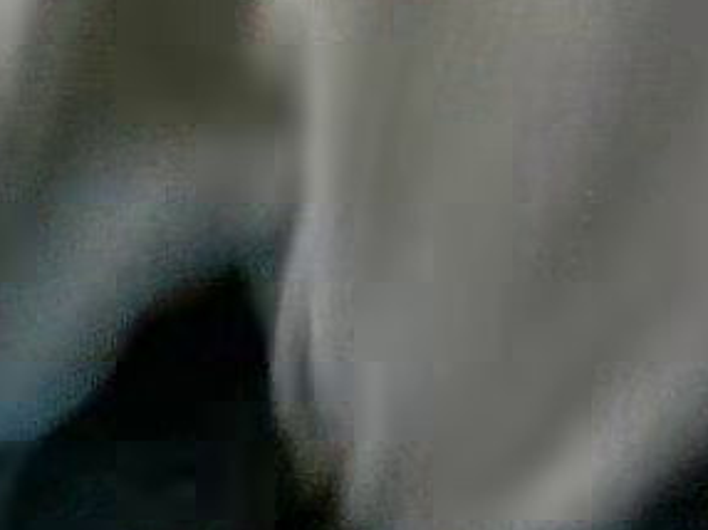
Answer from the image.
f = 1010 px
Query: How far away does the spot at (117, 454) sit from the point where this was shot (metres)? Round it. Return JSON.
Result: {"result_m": 0.06}
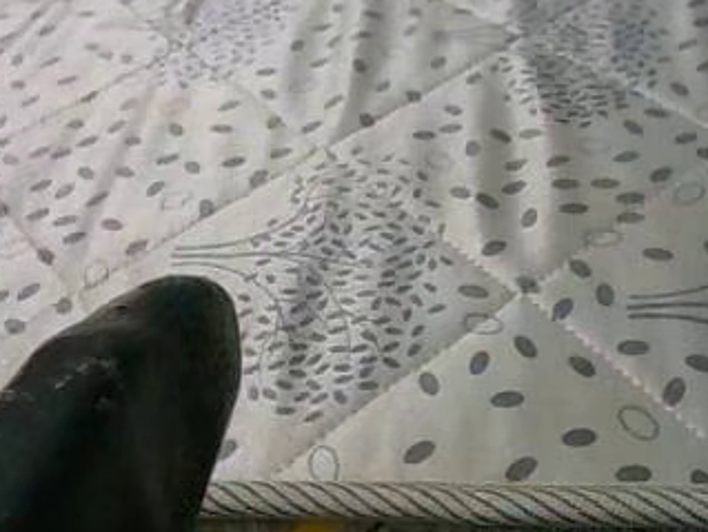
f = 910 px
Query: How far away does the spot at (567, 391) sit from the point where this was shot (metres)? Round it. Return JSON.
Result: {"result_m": 0.24}
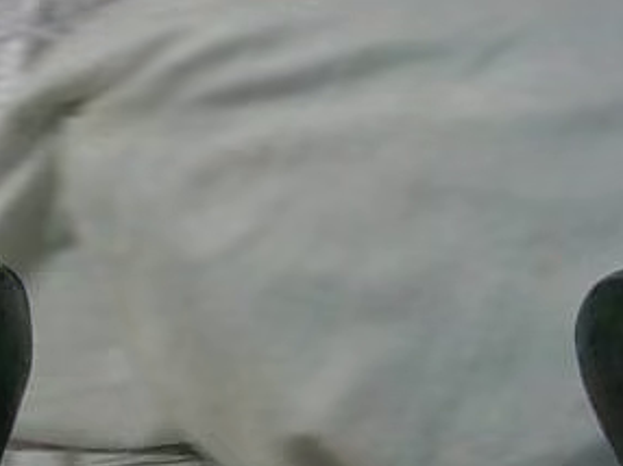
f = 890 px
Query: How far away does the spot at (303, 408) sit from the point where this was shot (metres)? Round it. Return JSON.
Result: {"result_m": 0.26}
